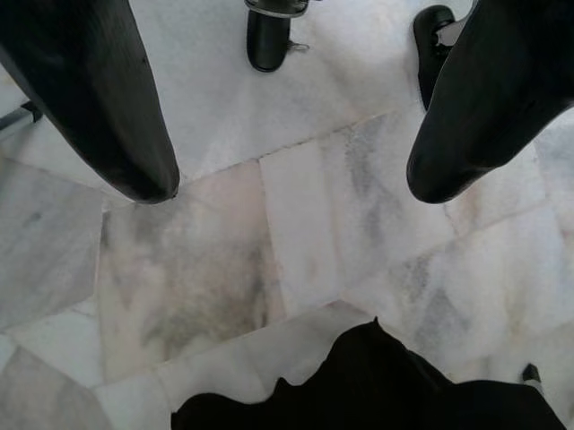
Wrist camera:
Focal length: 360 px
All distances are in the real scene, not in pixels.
the spot at (266,200)–the spot at (312,322) distance:
25 centimeters
the spot at (312,322) depth (from camera):
68 centimeters
the spot at (21,318) distance from viewpoint:
64 centimeters
measured depth of the spot at (221,114):
60 centimeters
the spot at (180,341) depth from viewpoint:
67 centimeters
sensor-to-spot at (266,200) distance:
64 centimeters
distance camera to the spot at (150,186):
9 centimeters
